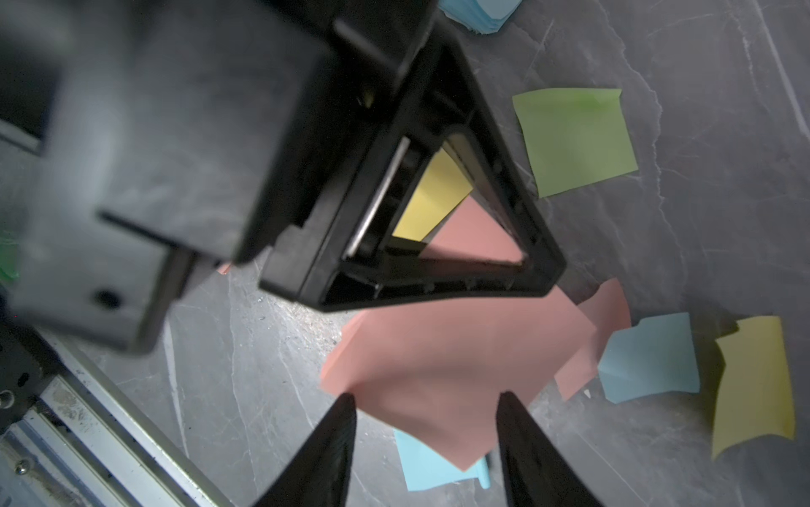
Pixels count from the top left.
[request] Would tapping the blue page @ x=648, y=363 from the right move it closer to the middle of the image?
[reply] Yes
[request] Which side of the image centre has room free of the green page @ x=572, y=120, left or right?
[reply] Left
